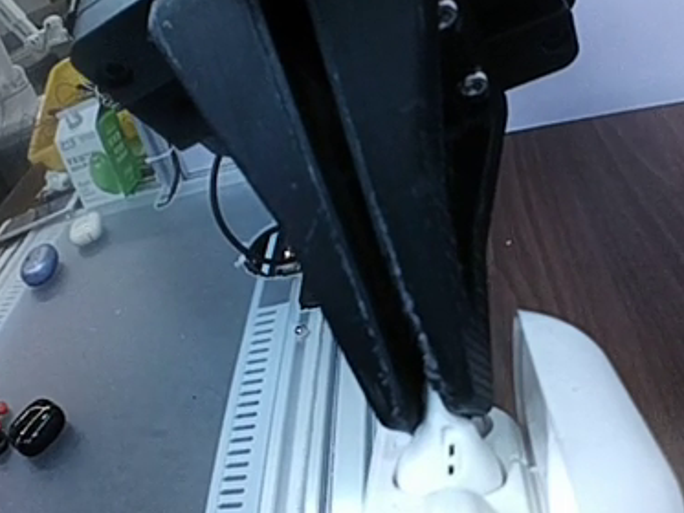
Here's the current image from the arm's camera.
the surface at (662, 114) distance from lens (metres) ... 0.62
range to the surface at (521, 491) (metres) ... 0.07
est. distance the surface at (549, 237) to the surface at (521, 491) (metres) ... 0.47
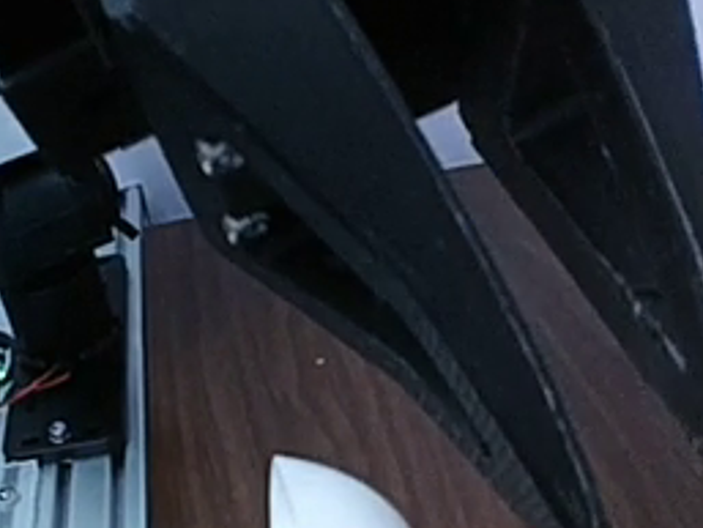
the surface at (242, 359) distance from lens (metres) ... 0.54
range to the surface at (649, 56) (metres) ... 0.10
est. distance the surface at (184, 477) to the surface at (553, 214) (metres) ... 0.37
